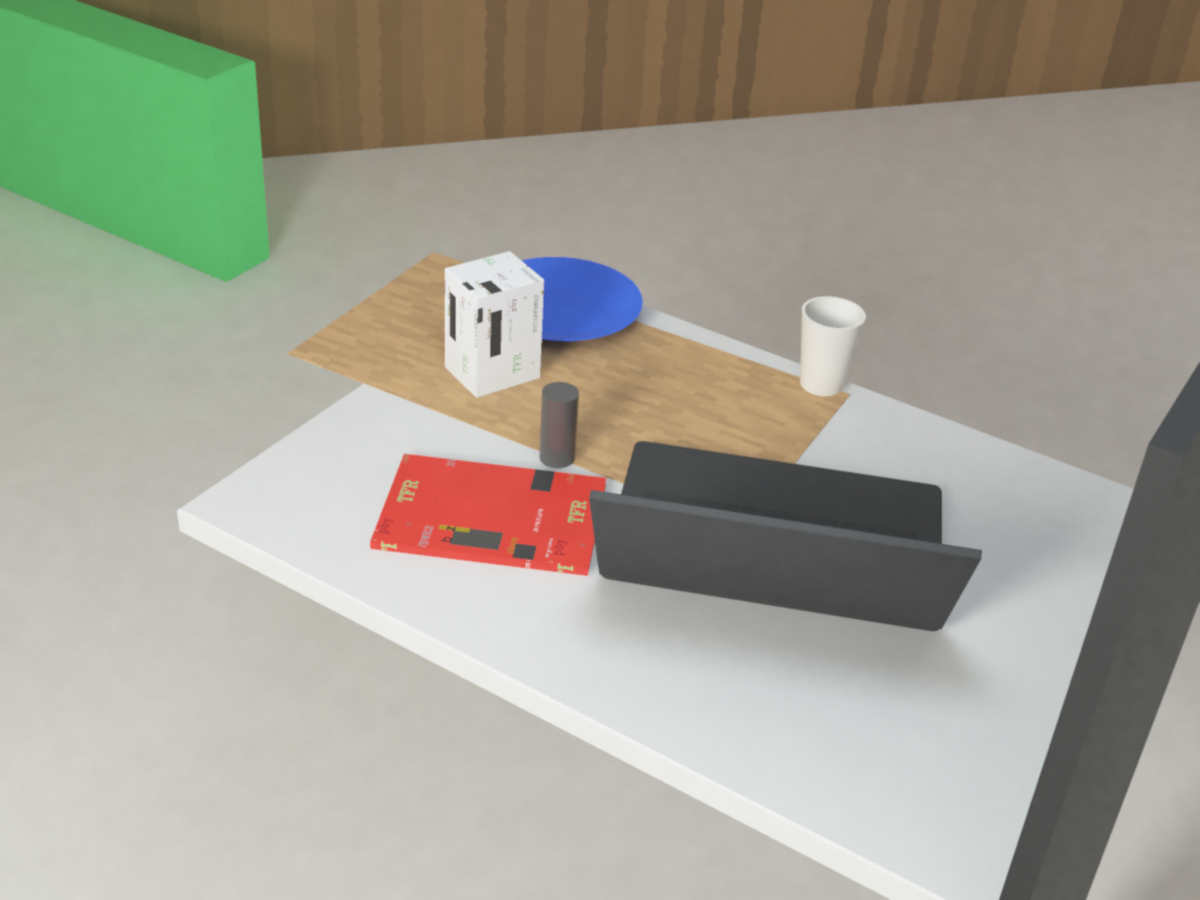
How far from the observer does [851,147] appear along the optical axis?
13.823 ft

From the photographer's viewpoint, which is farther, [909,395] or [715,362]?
[909,395]

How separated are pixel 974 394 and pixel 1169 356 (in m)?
0.511

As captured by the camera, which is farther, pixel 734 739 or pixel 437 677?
pixel 437 677

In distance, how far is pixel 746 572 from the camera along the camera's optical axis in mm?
1327

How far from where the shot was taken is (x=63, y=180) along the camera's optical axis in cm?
358.8

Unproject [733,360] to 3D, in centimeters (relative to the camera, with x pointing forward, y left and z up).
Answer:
(172.6, -14.9, 10.0)

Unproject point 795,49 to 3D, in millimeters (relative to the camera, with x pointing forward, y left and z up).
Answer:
(4250, -538, 1102)

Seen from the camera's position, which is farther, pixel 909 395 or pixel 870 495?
pixel 909 395

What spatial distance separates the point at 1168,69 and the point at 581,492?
3.825 meters

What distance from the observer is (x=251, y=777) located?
7.518 ft

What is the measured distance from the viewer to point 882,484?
1.533 meters

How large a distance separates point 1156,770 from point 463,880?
1092mm

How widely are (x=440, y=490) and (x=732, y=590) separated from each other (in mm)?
307

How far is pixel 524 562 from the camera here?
1416mm

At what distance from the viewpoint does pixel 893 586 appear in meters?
1.292

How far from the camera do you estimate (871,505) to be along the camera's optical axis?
1505 millimetres
